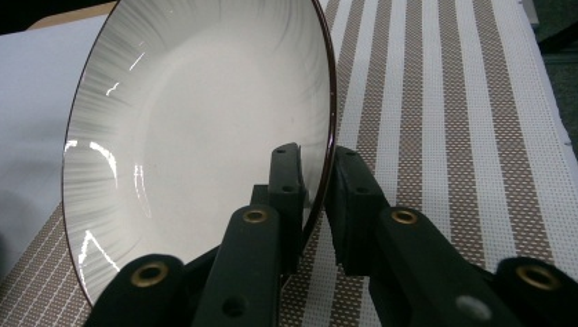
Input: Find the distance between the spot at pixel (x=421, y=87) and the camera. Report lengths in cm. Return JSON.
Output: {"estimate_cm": 17.6}
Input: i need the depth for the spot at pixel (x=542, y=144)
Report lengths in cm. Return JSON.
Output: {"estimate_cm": 13.8}
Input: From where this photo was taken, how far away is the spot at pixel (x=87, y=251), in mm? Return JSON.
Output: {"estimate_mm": 159}
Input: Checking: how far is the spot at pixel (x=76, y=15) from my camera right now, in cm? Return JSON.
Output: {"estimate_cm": 49.1}
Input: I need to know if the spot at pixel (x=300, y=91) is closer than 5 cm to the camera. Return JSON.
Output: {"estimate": false}
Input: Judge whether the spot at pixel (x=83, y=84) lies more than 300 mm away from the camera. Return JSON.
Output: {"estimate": false}
